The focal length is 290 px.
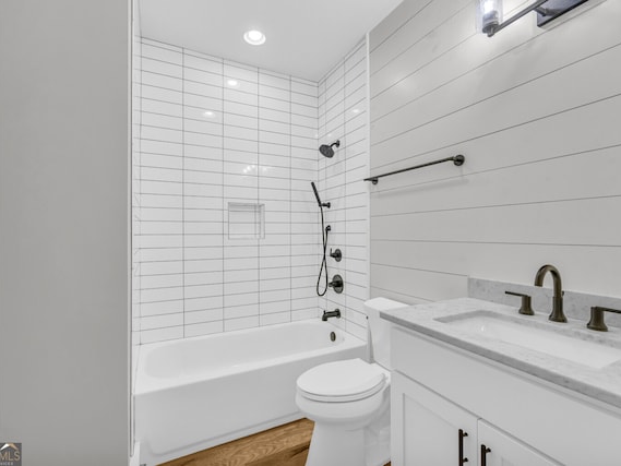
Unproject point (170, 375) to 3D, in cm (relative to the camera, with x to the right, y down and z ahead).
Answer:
(-100, 102, 206)

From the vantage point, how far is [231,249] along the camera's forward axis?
95.4 inches

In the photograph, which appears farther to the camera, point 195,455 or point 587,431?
point 195,455

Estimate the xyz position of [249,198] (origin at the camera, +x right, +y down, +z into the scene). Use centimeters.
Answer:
(-52, -30, 248)

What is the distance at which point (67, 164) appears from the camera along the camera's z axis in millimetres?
684

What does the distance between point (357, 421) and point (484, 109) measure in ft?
5.00

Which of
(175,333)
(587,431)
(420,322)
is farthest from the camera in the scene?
(175,333)

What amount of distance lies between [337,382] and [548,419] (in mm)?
914

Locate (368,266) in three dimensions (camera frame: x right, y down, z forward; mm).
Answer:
(407, 241, 2105)

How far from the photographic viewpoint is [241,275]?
2450 millimetres

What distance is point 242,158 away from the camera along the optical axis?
245 centimetres

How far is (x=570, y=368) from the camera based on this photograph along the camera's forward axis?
67cm

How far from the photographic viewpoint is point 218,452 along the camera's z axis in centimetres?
161

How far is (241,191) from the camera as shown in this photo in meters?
2.45

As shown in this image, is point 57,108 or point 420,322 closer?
point 57,108

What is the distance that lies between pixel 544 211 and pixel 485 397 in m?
0.76

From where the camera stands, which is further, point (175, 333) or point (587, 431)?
point (175, 333)

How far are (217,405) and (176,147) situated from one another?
179 centimetres

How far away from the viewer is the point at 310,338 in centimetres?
259

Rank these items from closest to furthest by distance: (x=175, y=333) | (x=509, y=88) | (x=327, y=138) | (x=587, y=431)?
(x=587, y=431) → (x=509, y=88) → (x=175, y=333) → (x=327, y=138)

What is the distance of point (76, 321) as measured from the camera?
27.4 inches

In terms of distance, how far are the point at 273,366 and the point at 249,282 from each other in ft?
2.76

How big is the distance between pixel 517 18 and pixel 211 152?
6.54ft
